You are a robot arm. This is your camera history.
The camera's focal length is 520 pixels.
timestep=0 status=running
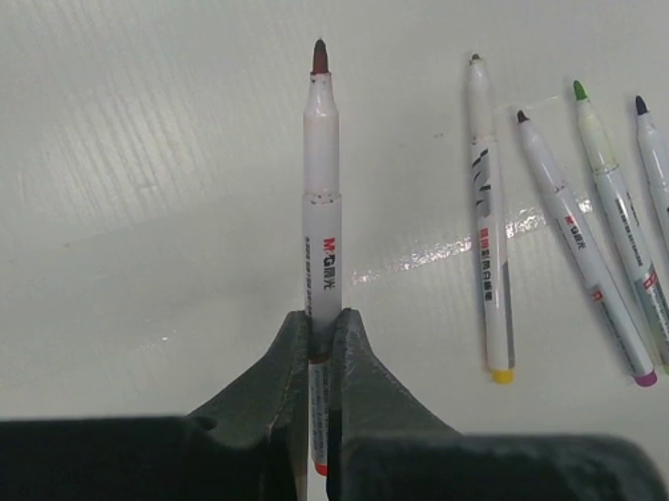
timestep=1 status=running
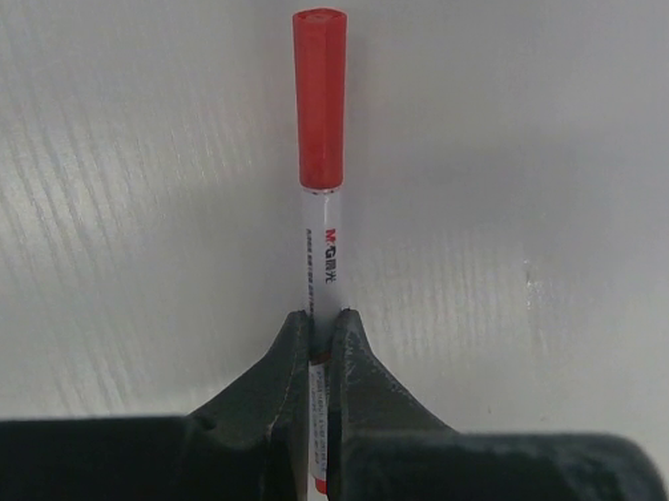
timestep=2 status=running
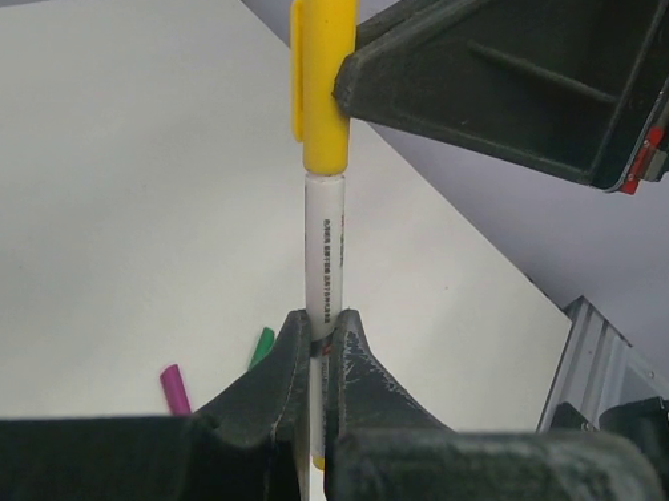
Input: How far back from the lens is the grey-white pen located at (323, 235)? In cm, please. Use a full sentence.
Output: The distance between the lens and the grey-white pen located at (323, 235) is 12.5 cm.
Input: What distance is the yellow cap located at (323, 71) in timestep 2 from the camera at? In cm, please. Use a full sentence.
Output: The distance between the lens and the yellow cap located at (323, 71) in timestep 2 is 11.0 cm.
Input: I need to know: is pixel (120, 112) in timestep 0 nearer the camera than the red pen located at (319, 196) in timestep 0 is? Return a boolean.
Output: False
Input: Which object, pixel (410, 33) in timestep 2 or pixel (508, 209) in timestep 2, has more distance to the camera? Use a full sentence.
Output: Between pixel (410, 33) in timestep 2 and pixel (508, 209) in timestep 2, the object deeper in the scene is pixel (508, 209) in timestep 2.
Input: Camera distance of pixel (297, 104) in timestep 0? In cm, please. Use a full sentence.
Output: Pixel (297, 104) in timestep 0 has a depth from the camera of 18.2 cm.
